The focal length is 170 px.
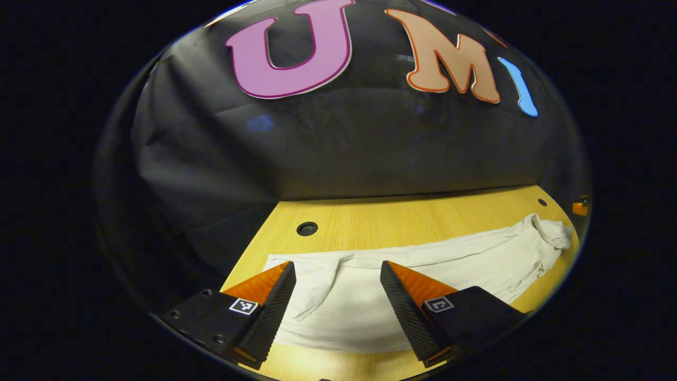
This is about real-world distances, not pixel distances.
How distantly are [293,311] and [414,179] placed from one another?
42.0 centimetres

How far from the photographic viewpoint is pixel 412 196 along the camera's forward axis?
451 millimetres

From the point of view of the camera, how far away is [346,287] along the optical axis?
236mm

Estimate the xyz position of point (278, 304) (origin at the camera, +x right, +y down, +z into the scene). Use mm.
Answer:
(-39, 84, 85)

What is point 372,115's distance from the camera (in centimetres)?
31.5

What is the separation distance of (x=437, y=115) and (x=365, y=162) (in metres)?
0.215

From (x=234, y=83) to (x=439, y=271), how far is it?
609 millimetres

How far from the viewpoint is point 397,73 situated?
23.3 centimetres

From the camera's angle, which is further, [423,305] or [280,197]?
[280,197]

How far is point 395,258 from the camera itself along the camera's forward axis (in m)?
0.269

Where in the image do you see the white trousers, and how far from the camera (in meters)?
[422, 265], 0.240 meters

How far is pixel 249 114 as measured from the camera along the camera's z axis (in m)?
0.327

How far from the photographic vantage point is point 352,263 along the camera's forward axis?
27.8 cm

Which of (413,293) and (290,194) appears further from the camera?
(290,194)

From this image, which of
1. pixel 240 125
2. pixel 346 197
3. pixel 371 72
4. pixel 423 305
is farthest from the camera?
pixel 346 197

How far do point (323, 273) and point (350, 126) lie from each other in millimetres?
340

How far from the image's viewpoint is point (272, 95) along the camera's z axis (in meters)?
0.292

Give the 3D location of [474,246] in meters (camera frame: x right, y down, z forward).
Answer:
(0.268, 0.118, 0.234)
